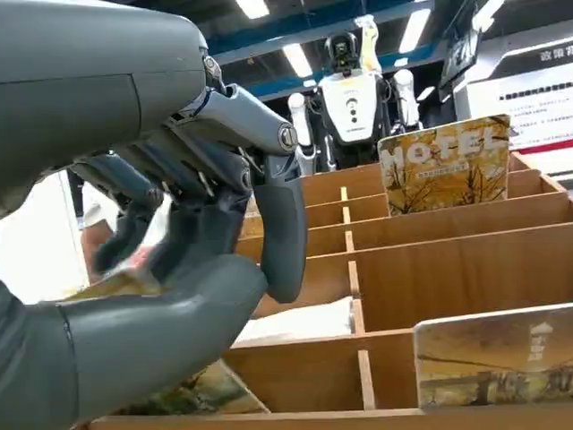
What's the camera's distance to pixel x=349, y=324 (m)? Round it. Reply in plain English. In this image, the depth of pixel x=349, y=324 is roughly 0.15 m.
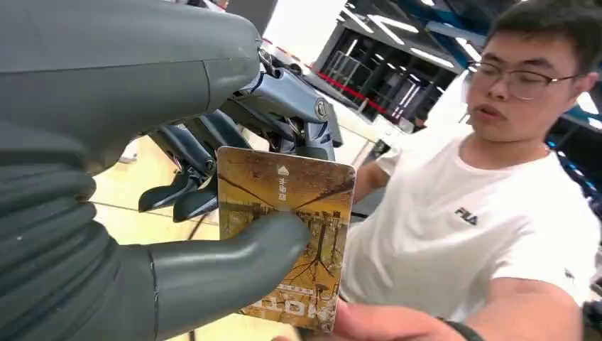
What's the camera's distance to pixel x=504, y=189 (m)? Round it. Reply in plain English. In this image, the depth of pixel x=504, y=189 is roughly 0.52 m.
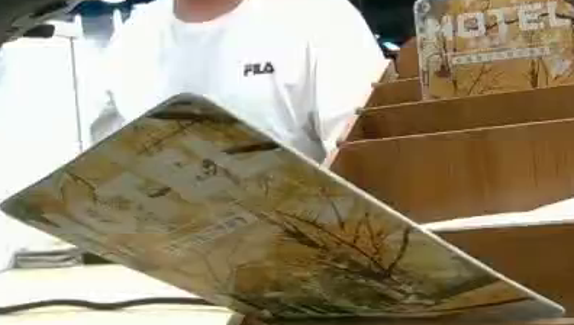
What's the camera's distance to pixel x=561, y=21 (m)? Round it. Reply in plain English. In this image, the depth of pixel x=561, y=21 is roughly 0.18 m.
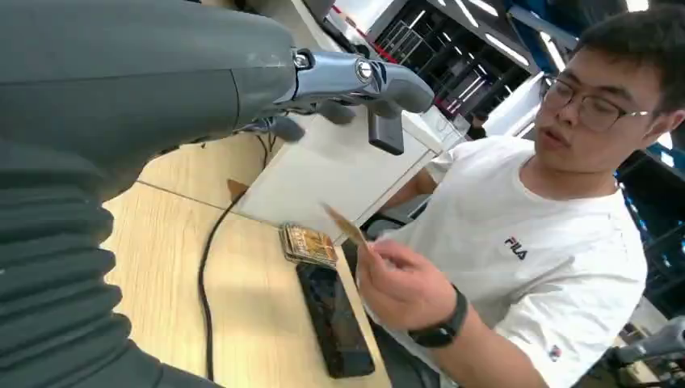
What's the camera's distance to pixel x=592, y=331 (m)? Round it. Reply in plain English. In this image, the depth of pixel x=592, y=331 is roughly 0.47 m.
